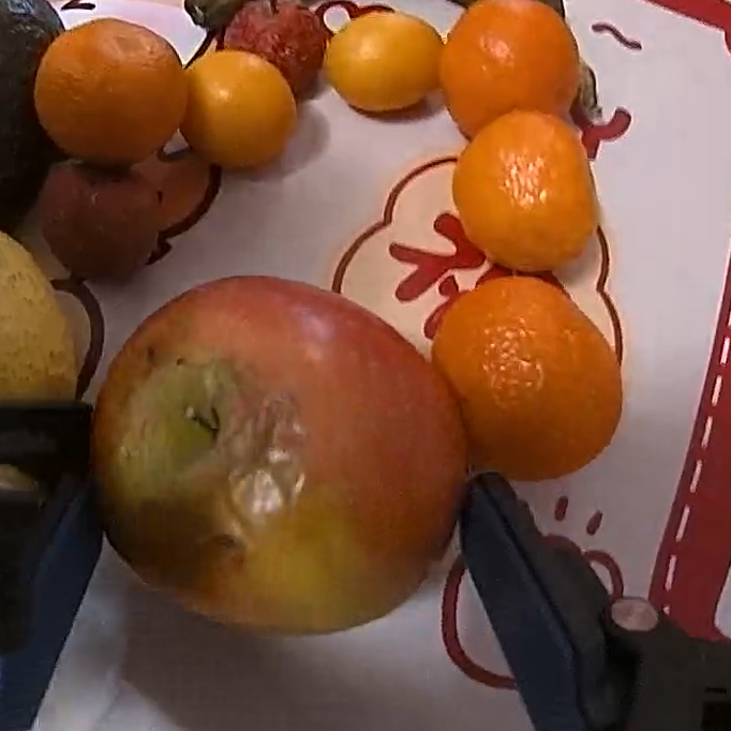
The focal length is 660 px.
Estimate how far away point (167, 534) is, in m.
0.09
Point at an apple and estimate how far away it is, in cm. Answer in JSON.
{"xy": [281, 454], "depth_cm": 9.1}
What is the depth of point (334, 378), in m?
0.10
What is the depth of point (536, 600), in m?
0.08
